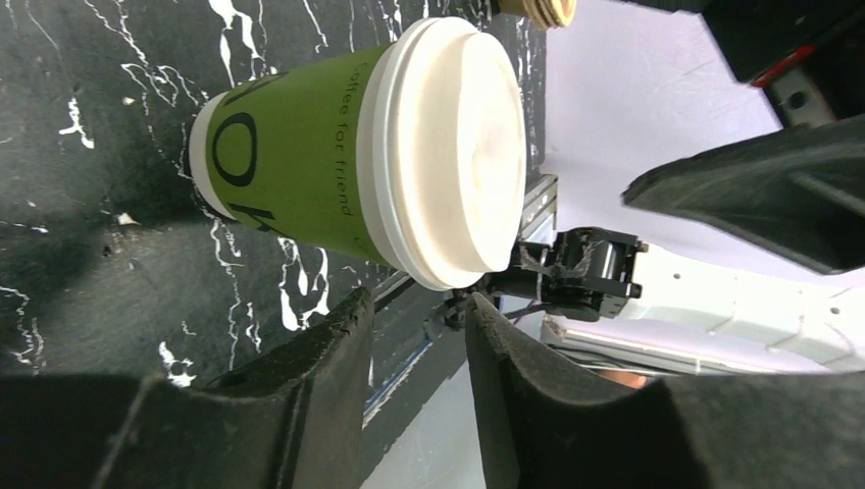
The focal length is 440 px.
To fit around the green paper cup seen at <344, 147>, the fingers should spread 7.4 centimetres.
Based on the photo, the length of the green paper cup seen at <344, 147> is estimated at 11.4 centimetres.
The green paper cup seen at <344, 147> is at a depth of 12.4 centimetres.
